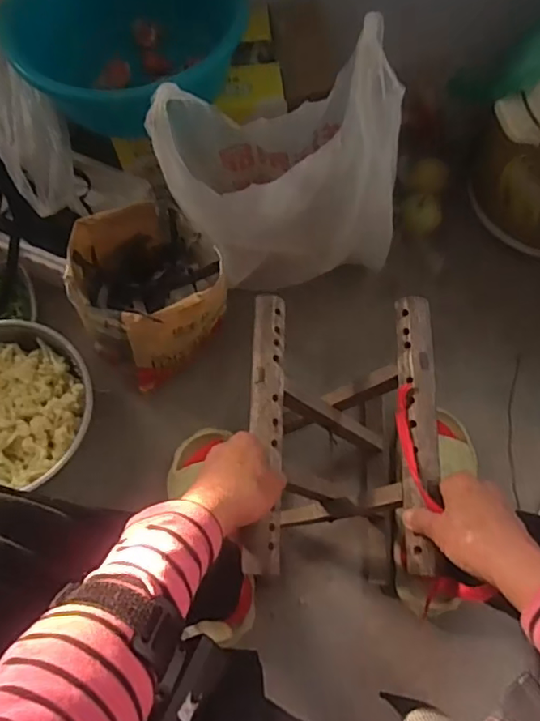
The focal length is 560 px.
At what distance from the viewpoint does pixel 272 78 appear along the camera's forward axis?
2.661 feet

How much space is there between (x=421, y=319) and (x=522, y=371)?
0.358 m

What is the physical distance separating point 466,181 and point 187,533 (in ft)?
2.674

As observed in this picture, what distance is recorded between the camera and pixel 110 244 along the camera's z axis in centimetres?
76.0

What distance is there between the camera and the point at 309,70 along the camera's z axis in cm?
80.9

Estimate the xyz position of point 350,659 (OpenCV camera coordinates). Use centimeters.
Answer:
(10.3, 38.1, 72.5)

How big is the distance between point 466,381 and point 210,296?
0.418m

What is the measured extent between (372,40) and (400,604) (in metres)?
0.665

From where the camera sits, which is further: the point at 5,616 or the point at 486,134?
the point at 486,134

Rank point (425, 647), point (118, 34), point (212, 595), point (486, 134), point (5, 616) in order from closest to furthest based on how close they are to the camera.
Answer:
point (5, 616)
point (212, 595)
point (425, 647)
point (118, 34)
point (486, 134)

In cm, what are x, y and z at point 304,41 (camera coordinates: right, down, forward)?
(5.2, -48.2, 82.9)

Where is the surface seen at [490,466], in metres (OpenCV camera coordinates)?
(0.315, 0.151, 0.802)

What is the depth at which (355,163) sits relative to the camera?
656mm

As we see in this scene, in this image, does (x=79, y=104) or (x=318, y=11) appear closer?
(x=79, y=104)

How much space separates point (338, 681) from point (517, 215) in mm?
703

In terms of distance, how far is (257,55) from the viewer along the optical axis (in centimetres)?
82.5

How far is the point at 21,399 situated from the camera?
76.8cm

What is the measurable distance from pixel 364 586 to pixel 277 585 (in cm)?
11.5

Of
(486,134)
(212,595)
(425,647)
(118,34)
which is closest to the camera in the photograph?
(212,595)

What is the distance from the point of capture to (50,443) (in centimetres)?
75.4

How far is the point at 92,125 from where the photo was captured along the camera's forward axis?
0.795 m

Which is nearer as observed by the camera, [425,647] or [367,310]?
[425,647]

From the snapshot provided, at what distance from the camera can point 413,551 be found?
50.1 cm
